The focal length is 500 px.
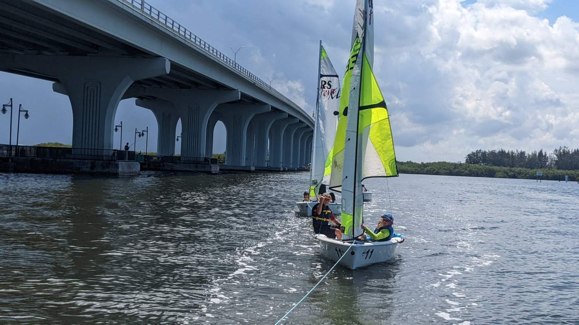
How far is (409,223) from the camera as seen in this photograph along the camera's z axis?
26203mm

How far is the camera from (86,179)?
39.8m

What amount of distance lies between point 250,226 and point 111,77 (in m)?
34.1

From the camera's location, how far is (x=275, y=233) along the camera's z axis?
19.5 metres

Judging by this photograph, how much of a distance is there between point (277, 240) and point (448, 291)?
698 cm

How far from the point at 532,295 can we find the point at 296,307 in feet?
20.9

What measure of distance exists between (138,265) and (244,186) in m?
33.6

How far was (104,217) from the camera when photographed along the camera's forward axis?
20.6 m

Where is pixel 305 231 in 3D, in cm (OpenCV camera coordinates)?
(63, 282, 2047)

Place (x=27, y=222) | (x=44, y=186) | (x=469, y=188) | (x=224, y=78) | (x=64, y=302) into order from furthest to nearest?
1. (x=469, y=188)
2. (x=224, y=78)
3. (x=44, y=186)
4. (x=27, y=222)
5. (x=64, y=302)

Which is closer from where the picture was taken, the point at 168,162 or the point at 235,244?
the point at 235,244

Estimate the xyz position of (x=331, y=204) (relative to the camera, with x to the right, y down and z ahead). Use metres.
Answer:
(2.21, 2.20, 26.20)

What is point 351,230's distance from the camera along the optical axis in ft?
46.7

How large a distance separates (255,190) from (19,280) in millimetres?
31745

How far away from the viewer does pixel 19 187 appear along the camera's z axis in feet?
101

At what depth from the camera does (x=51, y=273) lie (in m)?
11.1

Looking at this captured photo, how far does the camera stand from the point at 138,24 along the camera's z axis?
43344mm

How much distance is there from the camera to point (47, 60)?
161 ft

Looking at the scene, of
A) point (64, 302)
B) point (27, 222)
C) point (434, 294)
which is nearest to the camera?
point (64, 302)

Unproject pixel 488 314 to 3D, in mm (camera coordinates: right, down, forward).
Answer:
(4187, 3215, 10578)

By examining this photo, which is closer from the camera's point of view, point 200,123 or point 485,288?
point 485,288

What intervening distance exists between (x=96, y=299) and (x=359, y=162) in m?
7.88
